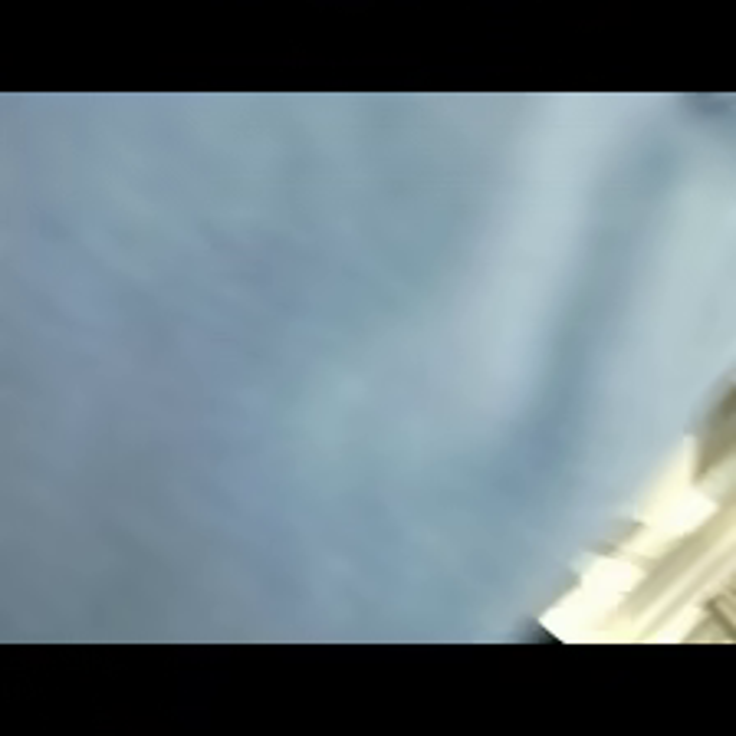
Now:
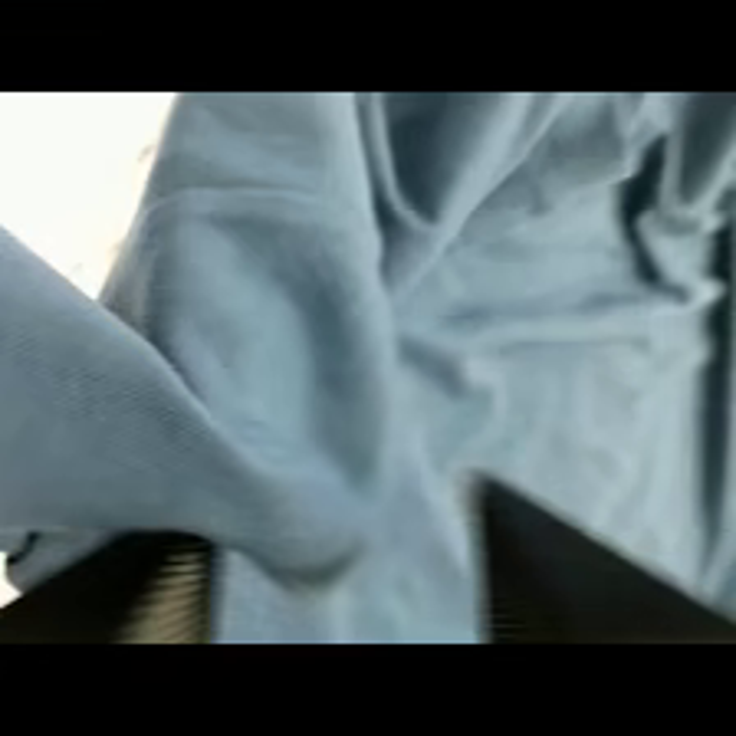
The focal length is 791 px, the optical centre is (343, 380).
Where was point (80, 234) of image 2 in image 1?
out of view
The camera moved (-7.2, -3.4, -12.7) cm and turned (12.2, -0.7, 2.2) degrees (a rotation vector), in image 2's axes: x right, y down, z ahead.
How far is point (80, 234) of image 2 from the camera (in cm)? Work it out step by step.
Same point in image 1: out of view, so can't triangulate
Depth by eye ≈ 17.7 cm
